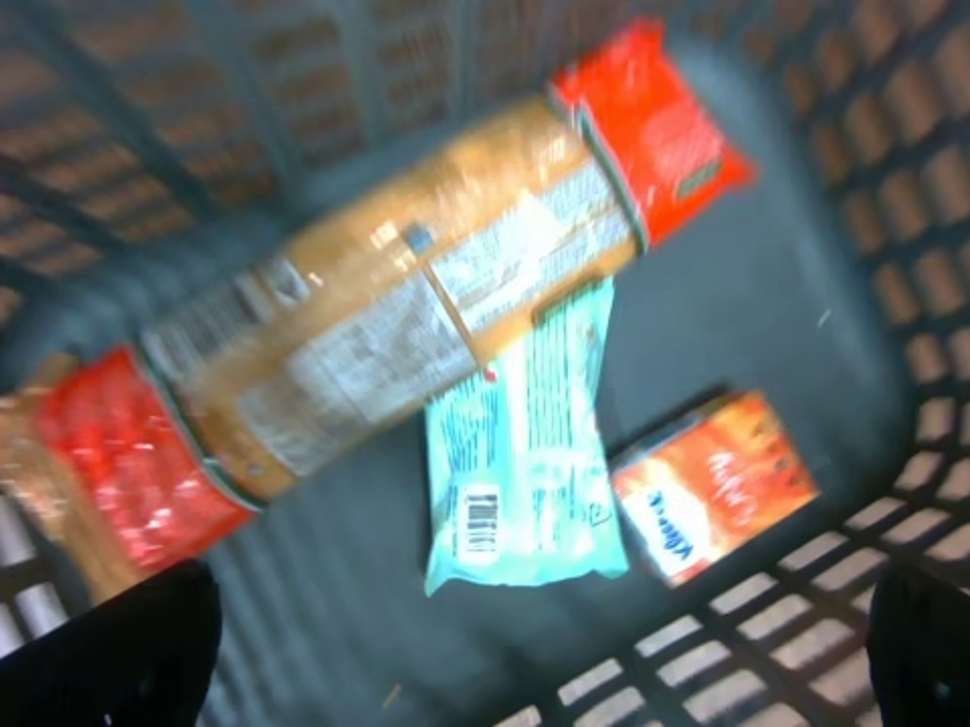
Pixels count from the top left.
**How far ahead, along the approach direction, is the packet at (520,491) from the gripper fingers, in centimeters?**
Approx. 13.8 cm

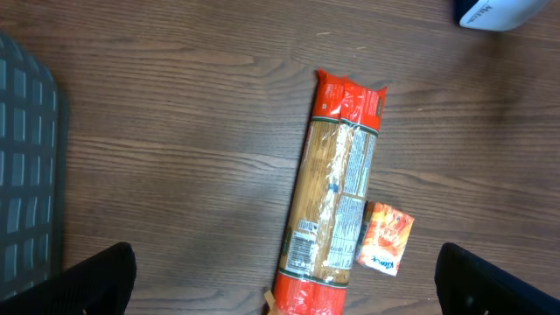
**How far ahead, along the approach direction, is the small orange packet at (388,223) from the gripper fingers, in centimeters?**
Approx. 19.5 cm

